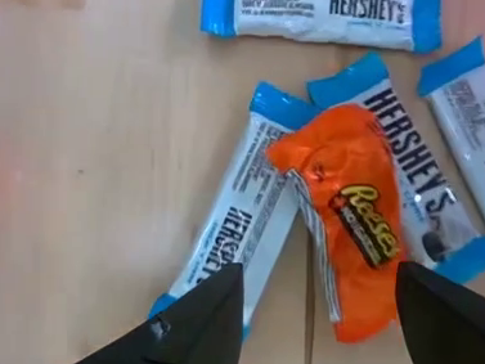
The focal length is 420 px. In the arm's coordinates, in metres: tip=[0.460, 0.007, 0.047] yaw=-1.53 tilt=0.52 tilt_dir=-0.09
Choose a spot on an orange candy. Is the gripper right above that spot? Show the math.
Orange candy: at (347, 236)
Where the gripper would land: (308, 284)
Offset right in the picture ≈ 0.012 m
Offset up in the picture ≈ 0.017 m
Picture right, in the arm's axes = (cos(yaw), sin(yaw)) = (cos(-1.53), sin(-1.53)) = (0.041, -0.999)
Picture up, in the arm's axes = (-sin(yaw), cos(yaw)) = (0.999, 0.041)
Move = offset right · picture right + offset up · picture up = 0.012 · (0.041, -0.999) + 0.017 · (0.999, 0.041) = (0.017, -0.011) m
Target = tip + move = (0.460, 0.007) + (0.017, -0.011) = (0.477, -0.004) m
Distance to move = √(0.017² + (-0.011)²) = 0.02025 m
Lined up (within 0.02 m)? 0.02025 ≥ 0.02, so no
